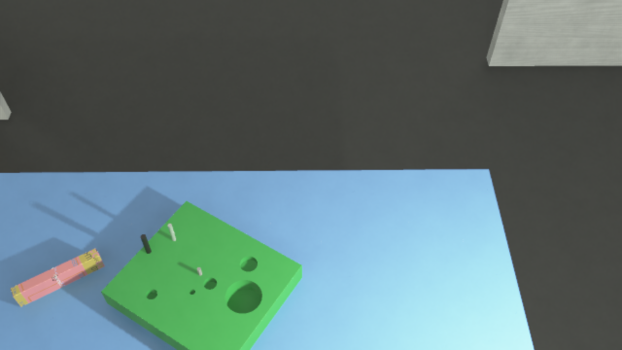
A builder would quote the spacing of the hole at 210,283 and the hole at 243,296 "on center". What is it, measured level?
~53 mm.
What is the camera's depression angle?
~51°.
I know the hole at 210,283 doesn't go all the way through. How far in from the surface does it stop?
~12 mm.
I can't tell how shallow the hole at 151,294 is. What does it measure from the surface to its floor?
~10 mm.
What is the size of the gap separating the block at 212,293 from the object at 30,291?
~46 mm.
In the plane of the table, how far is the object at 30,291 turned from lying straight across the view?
~32°.
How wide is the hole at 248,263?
~26 mm.
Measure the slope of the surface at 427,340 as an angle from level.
~0°.
